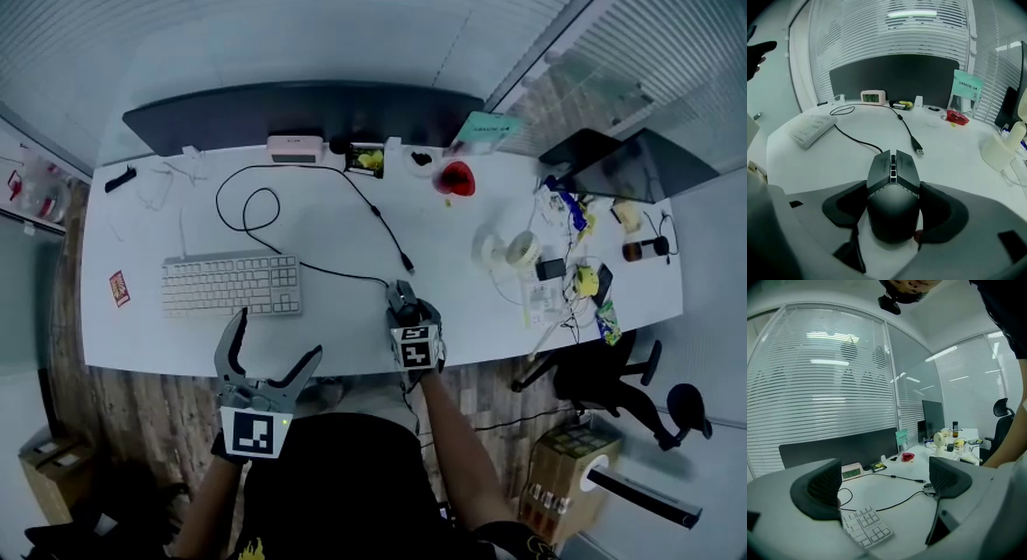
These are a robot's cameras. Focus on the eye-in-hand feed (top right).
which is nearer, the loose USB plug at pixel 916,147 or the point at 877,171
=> The point at 877,171
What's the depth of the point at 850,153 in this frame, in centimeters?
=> 17.3 centimeters
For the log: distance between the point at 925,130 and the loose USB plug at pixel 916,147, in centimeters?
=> 9.3 centimeters
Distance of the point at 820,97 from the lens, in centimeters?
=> 71.1 centimeters
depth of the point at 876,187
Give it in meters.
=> 0.086 meters
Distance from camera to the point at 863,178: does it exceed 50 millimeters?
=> Yes
